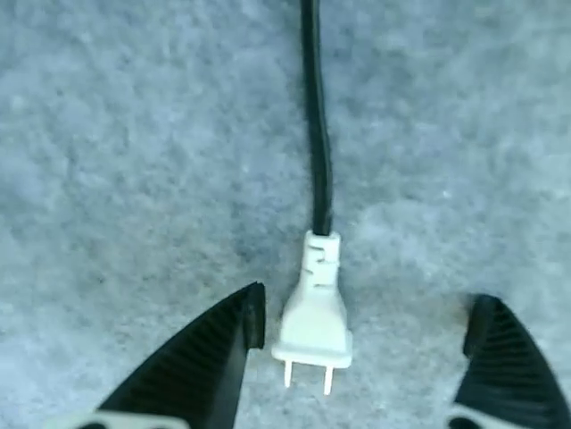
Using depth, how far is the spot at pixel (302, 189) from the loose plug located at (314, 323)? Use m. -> Around 0.036 metres.
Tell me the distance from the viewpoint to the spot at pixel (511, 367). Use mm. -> Around 87 millimetres.
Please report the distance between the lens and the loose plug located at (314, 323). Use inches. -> Around 4.3 inches.
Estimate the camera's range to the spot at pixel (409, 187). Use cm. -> Around 10.4 centimetres.
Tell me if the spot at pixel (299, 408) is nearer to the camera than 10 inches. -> Yes.
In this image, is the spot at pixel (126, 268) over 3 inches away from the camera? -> Yes.
